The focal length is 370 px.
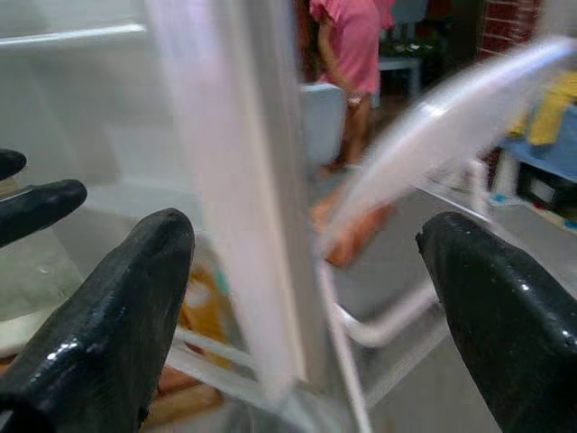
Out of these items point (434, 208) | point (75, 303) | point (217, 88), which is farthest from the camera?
point (434, 208)

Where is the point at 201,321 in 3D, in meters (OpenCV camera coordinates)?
(-0.132, 0.165, 0.558)

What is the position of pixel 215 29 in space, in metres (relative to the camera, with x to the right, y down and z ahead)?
(-0.055, -0.139, 0.275)

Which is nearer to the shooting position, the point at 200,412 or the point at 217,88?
the point at 217,88

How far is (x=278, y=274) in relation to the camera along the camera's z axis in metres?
0.42

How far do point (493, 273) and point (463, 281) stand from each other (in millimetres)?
10

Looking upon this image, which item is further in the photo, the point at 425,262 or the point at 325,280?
the point at 325,280

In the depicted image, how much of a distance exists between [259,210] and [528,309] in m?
0.32

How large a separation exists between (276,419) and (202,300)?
1.639 feet

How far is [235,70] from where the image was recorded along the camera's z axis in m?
0.30

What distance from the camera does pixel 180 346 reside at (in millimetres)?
633

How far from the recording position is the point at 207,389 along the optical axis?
2.901ft

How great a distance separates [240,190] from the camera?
354 millimetres

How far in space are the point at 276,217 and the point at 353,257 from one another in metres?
0.31

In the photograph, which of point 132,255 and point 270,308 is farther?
point 270,308

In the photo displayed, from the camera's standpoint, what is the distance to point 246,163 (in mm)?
344

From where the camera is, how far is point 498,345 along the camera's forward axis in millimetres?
71

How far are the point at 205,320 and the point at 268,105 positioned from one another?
36.6 cm

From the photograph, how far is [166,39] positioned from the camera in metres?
0.26

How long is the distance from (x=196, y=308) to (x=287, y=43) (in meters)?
0.40

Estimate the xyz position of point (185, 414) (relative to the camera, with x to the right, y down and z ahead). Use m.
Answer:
(-0.251, 0.493, 0.896)

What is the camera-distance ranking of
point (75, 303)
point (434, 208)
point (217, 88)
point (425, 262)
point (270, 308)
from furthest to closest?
point (434, 208) > point (270, 308) > point (217, 88) > point (425, 262) > point (75, 303)

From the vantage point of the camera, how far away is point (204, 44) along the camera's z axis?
277 millimetres
